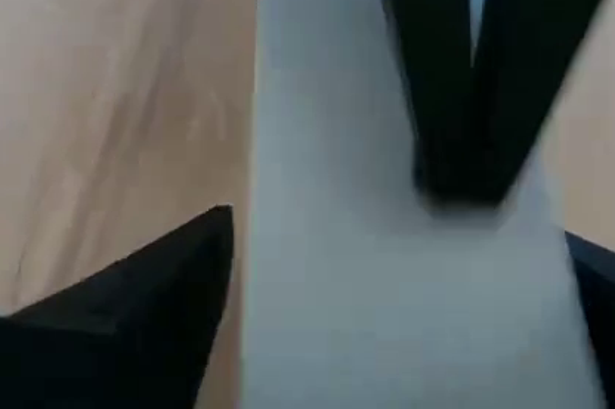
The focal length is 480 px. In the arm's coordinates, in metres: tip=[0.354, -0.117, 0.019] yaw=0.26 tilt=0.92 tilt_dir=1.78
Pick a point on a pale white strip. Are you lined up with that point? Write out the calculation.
Pale white strip: at (393, 279)
Where the gripper would land if it went straight down: (340, 268)
Offset right in the picture ~ 0.002 m
Offset up in the picture ~ -0.019 m
Picture right, in the arm's axes = (cos(yaw), sin(yaw)) = (cos(0.26), sin(0.26)) = (0.966, 0.257)
Picture up, in the arm's axes = (-sin(yaw), cos(yaw)) = (-0.257, 0.966)
Move = offset right * picture right + offset up * picture up = 0.002 * (0.966, 0.257) + (-0.019) * (-0.257, 0.966) = (0.007, -0.018) m
Target = tip + move = (0.354, -0.117) + (0.007, -0.018) = (0.361, -0.135) m
Length of the move = sqrt(0.007**2 + (-0.018)**2) = 0.019 m
Lined up (within 0.02 m)? 0.019 < 0.02, so yes
